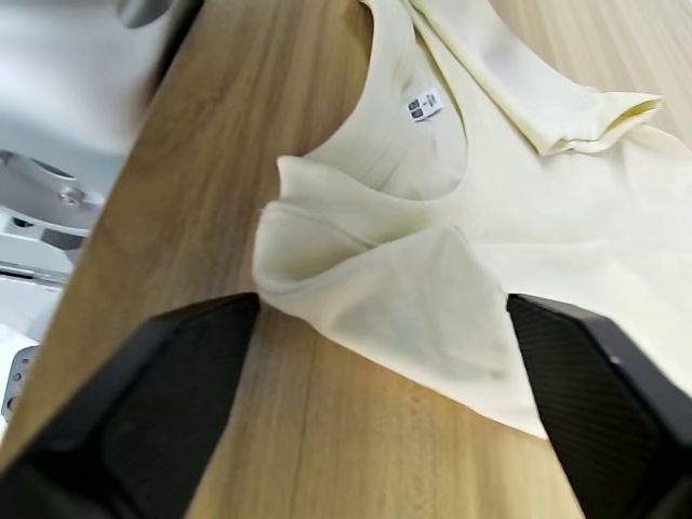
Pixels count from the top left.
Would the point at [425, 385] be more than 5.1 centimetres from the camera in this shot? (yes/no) yes
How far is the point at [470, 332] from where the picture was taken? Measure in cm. 12.1 centimetres
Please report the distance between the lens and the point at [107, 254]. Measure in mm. 105 millimetres
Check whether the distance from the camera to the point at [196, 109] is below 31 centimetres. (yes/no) yes
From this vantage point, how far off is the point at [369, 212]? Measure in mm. 124 millimetres
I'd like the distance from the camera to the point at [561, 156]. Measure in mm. 209 millimetres
